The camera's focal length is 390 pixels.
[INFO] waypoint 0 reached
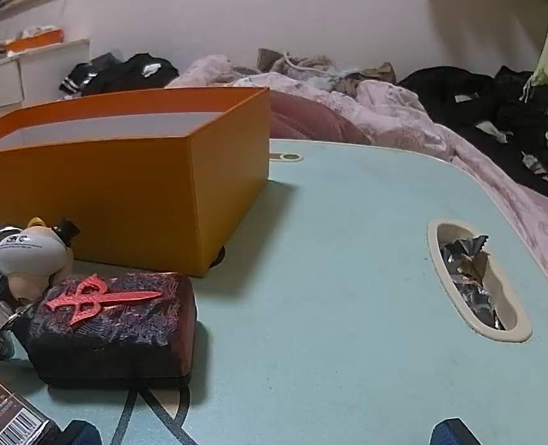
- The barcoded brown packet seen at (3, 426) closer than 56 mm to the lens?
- no
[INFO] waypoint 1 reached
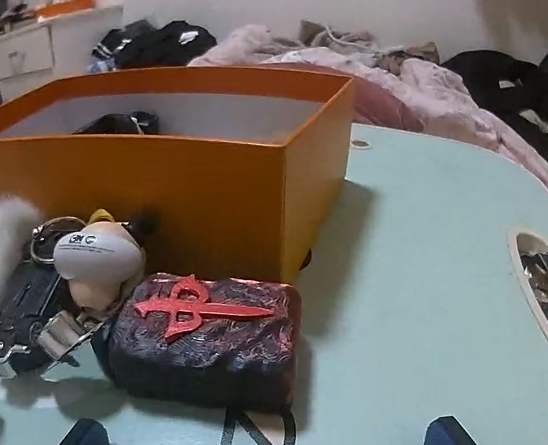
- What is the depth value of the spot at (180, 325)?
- about 111 mm
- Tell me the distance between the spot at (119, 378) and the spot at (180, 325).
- about 29 mm
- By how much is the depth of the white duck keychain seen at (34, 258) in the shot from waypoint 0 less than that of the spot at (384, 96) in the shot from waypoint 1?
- 310 mm
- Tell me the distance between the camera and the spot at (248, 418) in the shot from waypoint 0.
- about 114 mm
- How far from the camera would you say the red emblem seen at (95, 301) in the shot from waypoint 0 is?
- about 122 mm
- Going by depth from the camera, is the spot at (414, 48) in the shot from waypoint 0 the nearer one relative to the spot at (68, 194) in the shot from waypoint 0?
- no
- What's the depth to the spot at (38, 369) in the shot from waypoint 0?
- about 115 mm
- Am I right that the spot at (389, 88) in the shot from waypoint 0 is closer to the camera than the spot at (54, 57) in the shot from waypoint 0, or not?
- yes
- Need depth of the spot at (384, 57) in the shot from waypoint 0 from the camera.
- about 1248 mm
